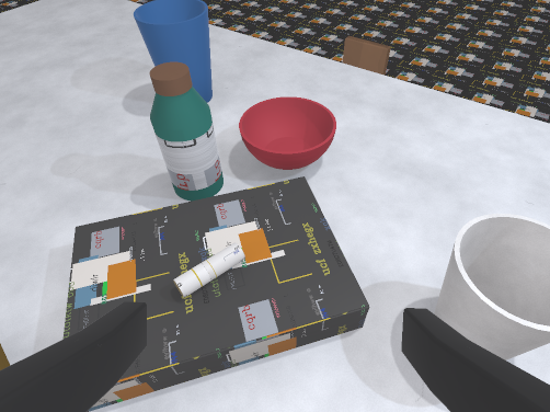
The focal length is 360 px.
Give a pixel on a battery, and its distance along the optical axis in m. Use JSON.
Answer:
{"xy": [209, 270], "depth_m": 0.246}

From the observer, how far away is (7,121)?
18.08 inches

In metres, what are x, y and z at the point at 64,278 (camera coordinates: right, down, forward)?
(-0.173, 0.060, 0.299)

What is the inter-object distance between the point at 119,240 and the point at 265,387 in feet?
0.508

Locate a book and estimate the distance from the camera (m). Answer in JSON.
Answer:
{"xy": [229, 310], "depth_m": 0.239}

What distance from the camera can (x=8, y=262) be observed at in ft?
1.023

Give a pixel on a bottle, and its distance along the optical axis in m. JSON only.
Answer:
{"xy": [185, 133], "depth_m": 0.296}

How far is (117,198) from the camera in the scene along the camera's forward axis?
1.180 feet

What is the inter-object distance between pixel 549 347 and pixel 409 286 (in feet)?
0.326

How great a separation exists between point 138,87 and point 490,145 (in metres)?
0.454

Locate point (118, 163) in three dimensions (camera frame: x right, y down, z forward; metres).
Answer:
(-0.170, -0.046, 0.396)

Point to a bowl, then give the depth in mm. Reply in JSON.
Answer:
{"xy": [287, 132], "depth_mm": 412}

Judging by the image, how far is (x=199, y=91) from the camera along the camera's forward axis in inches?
17.82

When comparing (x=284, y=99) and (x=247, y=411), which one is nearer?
(x=247, y=411)

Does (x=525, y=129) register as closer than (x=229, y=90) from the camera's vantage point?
Yes

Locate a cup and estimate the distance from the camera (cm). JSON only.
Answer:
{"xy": [519, 284], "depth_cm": 24.3}

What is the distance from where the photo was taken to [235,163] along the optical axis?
1.279 ft

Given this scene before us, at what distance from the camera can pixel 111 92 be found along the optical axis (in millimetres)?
499

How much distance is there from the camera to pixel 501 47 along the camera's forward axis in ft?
7.018

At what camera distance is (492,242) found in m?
0.237

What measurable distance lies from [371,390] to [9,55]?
702mm

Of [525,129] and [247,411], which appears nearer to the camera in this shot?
[247,411]
